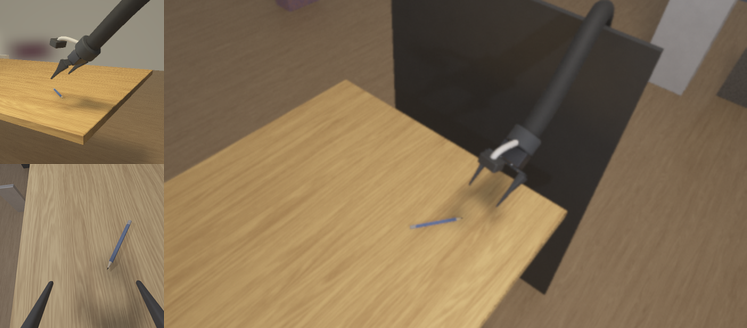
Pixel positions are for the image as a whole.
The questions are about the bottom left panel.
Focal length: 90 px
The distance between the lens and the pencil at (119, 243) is 21.2 centimeters.
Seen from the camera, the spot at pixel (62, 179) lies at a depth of 31.9 centimeters.
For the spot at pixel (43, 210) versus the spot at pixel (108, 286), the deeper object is the spot at pixel (43, 210).
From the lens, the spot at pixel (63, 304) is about 18.8 centimeters away.
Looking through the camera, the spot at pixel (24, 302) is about 19.7 centimeters away.
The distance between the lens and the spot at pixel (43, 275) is 21.2 centimeters.
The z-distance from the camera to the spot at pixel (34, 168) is 34.9 centimeters.
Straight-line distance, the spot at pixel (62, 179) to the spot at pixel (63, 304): 36.3 centimeters.
